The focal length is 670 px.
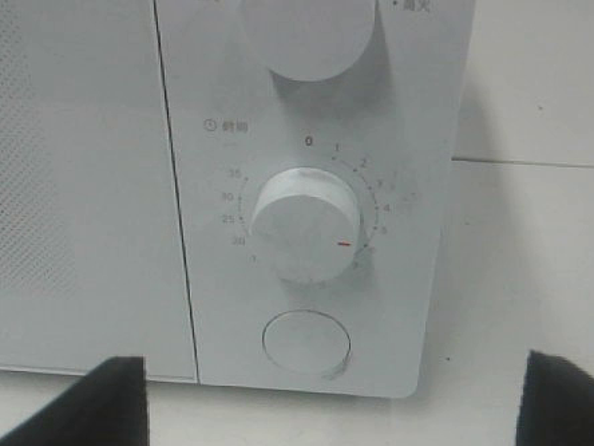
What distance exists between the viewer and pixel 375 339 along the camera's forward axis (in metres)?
0.268

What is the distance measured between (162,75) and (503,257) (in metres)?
0.260

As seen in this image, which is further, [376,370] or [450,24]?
[376,370]

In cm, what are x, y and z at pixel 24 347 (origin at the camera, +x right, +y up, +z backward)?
(-11.7, -5.4, -29.6)

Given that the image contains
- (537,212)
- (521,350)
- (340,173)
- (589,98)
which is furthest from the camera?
(589,98)

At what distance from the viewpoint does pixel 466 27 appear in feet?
0.642

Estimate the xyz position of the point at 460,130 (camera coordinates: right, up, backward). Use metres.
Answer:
(0.135, 0.076, -0.545)

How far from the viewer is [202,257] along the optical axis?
0.838 feet

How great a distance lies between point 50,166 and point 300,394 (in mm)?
150

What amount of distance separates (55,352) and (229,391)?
78 millimetres

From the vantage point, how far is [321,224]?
0.723 feet

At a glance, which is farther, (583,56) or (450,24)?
(583,56)

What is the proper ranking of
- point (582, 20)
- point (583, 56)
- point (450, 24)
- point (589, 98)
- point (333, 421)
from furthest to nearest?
1. point (582, 20)
2. point (583, 56)
3. point (589, 98)
4. point (333, 421)
5. point (450, 24)

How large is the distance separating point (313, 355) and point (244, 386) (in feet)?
0.126

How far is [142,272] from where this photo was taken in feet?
0.868

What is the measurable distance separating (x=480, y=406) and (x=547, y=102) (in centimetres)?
37.5

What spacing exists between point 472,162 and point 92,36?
351 millimetres

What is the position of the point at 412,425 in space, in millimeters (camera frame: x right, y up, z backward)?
(52, -91, -297)

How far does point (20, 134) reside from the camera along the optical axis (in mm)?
237

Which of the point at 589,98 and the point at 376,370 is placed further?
the point at 589,98

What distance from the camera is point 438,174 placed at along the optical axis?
0.733 feet

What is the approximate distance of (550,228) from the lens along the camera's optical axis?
16.93 inches

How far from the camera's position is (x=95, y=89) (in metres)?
0.223
